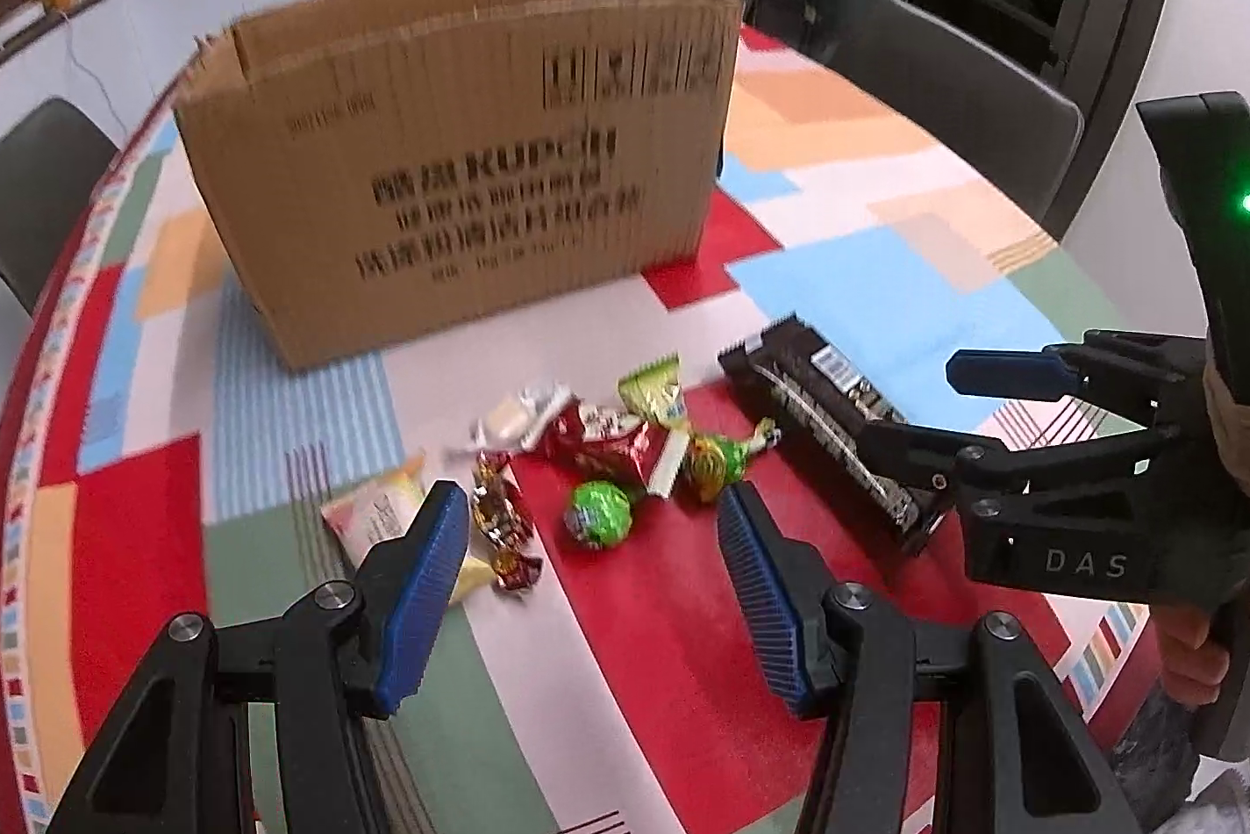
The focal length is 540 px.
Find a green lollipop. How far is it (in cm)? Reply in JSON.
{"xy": [601, 512], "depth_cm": 18.4}
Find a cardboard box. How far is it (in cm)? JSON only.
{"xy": [411, 155], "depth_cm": 18.6}
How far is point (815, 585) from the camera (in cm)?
8.0
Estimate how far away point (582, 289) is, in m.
0.288
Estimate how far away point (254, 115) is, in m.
0.145
